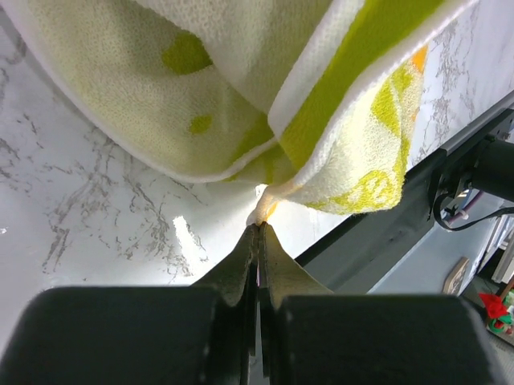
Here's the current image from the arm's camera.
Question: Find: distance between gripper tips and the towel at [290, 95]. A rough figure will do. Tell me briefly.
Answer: Looks like 0.08 metres.

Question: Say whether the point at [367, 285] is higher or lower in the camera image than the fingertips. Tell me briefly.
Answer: In the camera image, the point at [367, 285] appears lower than the fingertips.

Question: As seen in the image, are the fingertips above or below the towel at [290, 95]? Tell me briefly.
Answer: In the image, the fingertips are below the towel at [290, 95].

